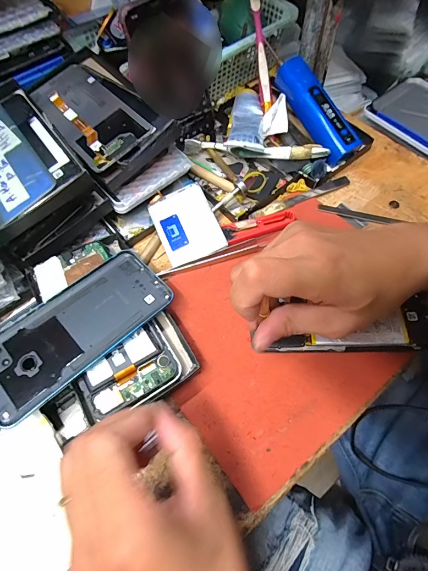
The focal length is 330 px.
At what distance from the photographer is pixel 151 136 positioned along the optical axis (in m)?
0.318

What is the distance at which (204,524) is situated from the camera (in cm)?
16.3

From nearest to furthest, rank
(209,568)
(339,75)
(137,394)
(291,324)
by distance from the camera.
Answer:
(209,568) < (291,324) < (137,394) < (339,75)

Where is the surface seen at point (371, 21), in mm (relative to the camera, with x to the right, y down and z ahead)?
(294, -494, 616)

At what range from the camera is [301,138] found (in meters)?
0.407

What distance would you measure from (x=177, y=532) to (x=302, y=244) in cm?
16.9

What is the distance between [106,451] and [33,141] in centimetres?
30.0

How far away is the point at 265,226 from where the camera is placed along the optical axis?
0.355 meters

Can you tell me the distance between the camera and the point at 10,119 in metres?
0.334

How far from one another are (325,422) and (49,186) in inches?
12.31

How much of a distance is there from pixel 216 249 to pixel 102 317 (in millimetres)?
132

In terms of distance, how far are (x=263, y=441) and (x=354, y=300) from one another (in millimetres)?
139

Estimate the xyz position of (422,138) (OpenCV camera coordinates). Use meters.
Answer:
(0.254, -0.179, 0.401)

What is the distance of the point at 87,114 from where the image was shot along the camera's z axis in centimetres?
34.0

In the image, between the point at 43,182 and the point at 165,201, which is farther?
the point at 165,201

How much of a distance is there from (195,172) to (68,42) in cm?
24.1

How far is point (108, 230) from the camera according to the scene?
1.187 feet

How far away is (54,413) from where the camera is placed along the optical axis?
0.274 meters

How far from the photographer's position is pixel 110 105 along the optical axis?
0.339 m

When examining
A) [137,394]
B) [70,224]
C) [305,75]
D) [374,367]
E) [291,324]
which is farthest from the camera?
[305,75]

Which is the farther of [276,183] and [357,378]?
[276,183]

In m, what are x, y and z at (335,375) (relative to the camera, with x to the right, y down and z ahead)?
(0.106, 0.079, 0.286)

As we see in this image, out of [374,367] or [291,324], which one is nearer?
[291,324]
